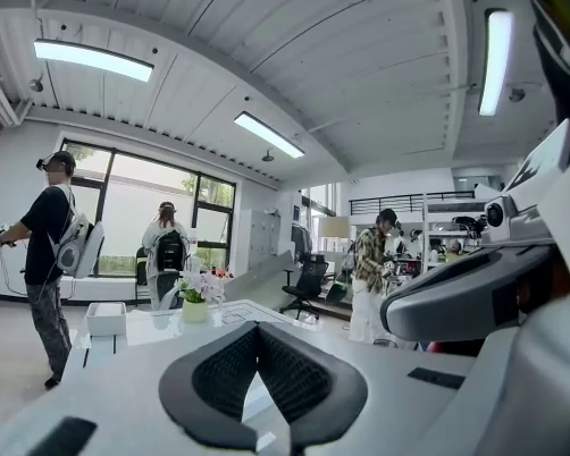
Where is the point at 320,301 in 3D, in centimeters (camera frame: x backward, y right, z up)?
(-315.0, 71.4, -139.5)

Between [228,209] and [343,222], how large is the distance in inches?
129.47

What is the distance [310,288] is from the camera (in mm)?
2762

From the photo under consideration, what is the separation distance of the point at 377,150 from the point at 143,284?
450.5 centimetres

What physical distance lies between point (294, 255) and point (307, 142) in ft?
8.836

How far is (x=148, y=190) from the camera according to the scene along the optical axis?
243.1cm

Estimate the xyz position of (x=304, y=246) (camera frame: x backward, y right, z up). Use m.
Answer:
(-4.811, 0.561, -0.521)

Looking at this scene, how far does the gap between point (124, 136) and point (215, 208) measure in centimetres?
221.0

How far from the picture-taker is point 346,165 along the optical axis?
3.320 metres

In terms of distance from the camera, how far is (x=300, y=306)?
266.6 cm

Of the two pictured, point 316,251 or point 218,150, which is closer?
point 218,150

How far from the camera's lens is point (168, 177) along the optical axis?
2729mm

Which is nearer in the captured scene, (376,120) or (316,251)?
(376,120)

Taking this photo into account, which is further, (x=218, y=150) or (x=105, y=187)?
(x=218, y=150)

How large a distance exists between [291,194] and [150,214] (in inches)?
151.49

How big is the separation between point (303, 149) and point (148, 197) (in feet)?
9.642

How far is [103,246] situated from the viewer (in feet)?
5.918

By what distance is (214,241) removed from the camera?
3527mm

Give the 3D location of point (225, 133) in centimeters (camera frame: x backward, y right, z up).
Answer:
(-247.8, -91.9, 155.8)

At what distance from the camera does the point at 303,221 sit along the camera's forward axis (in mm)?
5506

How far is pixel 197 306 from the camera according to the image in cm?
55.7

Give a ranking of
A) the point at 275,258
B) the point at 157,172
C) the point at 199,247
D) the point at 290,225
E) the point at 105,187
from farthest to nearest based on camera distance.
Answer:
the point at 290,225 → the point at 275,258 → the point at 199,247 → the point at 157,172 → the point at 105,187

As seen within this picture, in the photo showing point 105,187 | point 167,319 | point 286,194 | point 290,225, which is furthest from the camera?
point 286,194
